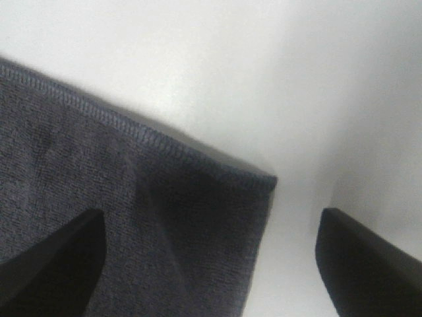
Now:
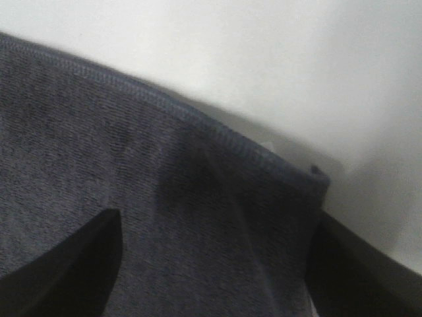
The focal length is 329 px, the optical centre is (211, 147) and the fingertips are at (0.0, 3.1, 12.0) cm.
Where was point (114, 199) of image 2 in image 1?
[33, 201]
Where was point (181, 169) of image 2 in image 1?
[101, 171]
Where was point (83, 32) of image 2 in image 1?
[10, 35]
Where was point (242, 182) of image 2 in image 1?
[163, 179]
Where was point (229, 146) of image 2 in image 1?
[152, 146]
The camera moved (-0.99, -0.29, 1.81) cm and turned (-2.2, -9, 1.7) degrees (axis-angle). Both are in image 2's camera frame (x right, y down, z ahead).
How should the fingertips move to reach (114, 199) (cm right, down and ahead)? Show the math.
Match in image 1: (33, 201)
Lens distortion: too large to triangulate
Estimated depth ~ 14.3 cm
Right of the camera = (x - centre x) * depth / focal length = (114 - 211) * 14.3 / 329 = -4.2 cm
Down from the camera = (y - centre y) * depth / focal length = (199 - 147) * 14.3 / 329 = 2.3 cm
From the fingertips = (right, down, depth) - fingertips = (-4.2, 2.3, 14.3) - (0.0, 3.1, 12.0) = (-4.2, -0.8, 2.3) cm
Would closing now pinch that exact spot? no
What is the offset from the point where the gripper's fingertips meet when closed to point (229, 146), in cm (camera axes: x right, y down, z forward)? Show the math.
Match in image 1: (152, 146)
Lens distortion: small
With the camera's turn undone = (152, 146) rotated by (2.2, 9, -1.7) degrees = (204, 134)
Disparity in x = 204 - 229 = -25 px
Pixels from centre = 204 - 211 = -7 px
Depth = (focal length * move right - pixels from centre * move ahead) / disparity = (329 * (-0.99) - (-7) * 1.81) / (-25) = (-325.71 - (-12.67)) / (-25) = -313.04 / (-25) = 12.5 cm
Right of the camera = (x - centre x) * depth / focal length = (229 - 211) * 12.5 / 329 = 0.7 cm
Down from the camera = (y - centre y) * depth / focal length = (146 - 147) * 12.5 / 329 = 0.0 cm
From the fingertips = (right, down, depth) - fingertips = (0.7, 0.0, 12.5) - (0.0, 3.1, 12.0) = (0.7, -3.1, 0.5) cm
Would closing now pinch that exact spot? no
